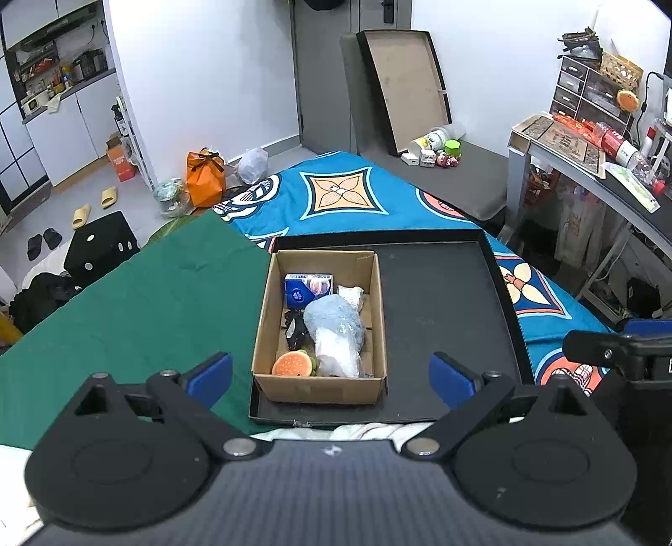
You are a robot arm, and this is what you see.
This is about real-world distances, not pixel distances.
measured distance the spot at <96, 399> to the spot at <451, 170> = 945 mm
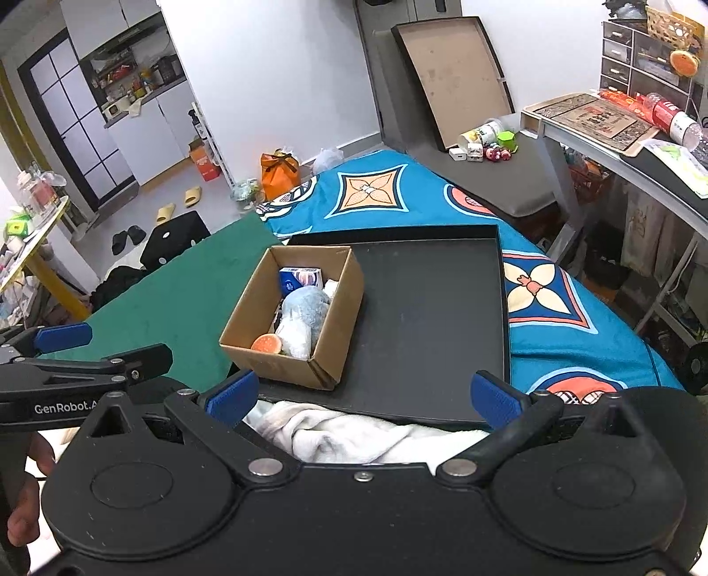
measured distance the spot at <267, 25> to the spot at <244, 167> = 772 mm
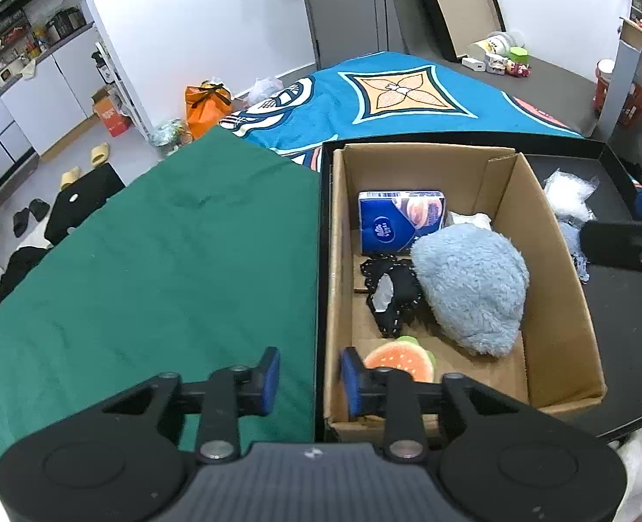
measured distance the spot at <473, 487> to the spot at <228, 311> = 275 mm
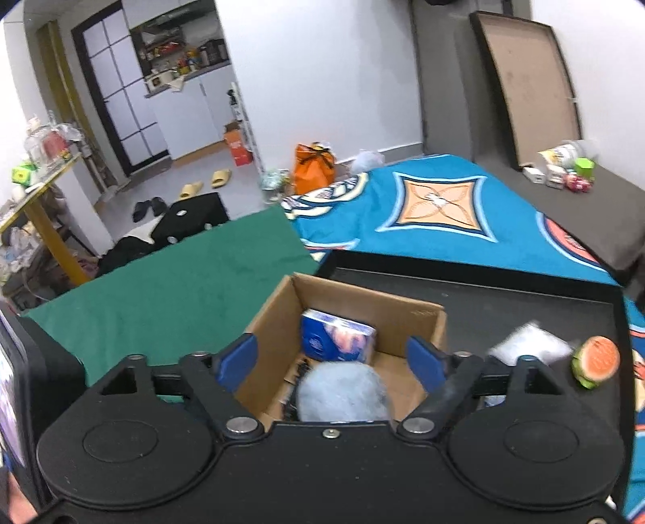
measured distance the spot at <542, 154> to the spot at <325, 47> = 1098 mm
